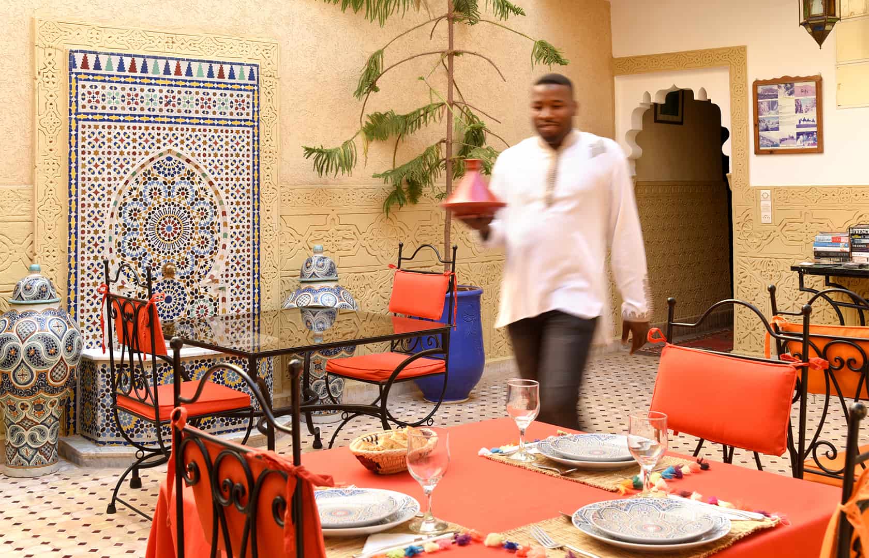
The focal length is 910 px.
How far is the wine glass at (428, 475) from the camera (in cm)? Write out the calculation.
Edges: (427, 427), (427, 534)
Physical span across the line of sight ≈ 19.4 cm
Span in pixels = 534 - 427 = 107 px
Distance = focal length * physical span / span in pixels = 910 * 19.4 / 107 = 165.0 cm
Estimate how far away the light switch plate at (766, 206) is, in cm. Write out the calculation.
Edges: (765, 189), (766, 224)
Physical span across the line of sight ≈ 28.4 cm
Span in pixels = sqrt((766 - 765)^2 + (224 - 189)^2) = 35 px
Distance = focal length * physical span / span in pixels = 910 * 28.4 / 35 = 738.4 cm
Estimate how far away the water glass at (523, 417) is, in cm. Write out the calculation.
Edges: (522, 379), (522, 461)
Physical span across the line of sight ≈ 19.0 cm
Span in pixels = 461 - 379 = 82 px
Distance = focal length * physical span / span in pixels = 910 * 19.0 / 82 = 210.9 cm
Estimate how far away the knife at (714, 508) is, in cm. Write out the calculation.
Edges: (666, 497), (767, 519)
Physical span across the line of sight ≈ 19.0 cm
Span in pixels = sqrt((767 - 666)^2 + (519 - 497)^2) = 103 px
Distance = focal length * physical span / span in pixels = 910 * 19.0 / 103 = 167.9 cm
